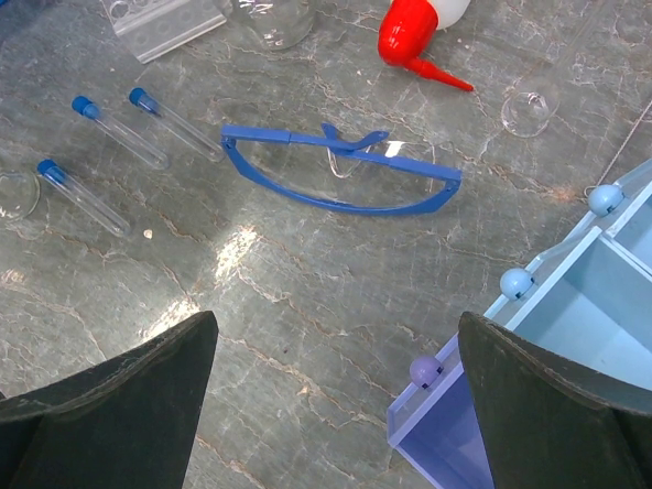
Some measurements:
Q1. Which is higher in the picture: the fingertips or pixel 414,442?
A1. the fingertips

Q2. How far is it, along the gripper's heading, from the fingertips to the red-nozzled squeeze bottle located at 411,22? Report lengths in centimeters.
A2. 21.5 cm

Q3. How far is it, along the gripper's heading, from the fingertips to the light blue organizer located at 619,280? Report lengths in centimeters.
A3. 6.3 cm

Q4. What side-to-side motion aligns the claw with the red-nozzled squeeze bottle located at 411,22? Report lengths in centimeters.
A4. 4.8 cm to the right

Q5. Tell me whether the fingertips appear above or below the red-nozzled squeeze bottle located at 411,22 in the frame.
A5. below

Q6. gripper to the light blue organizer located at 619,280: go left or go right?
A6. right

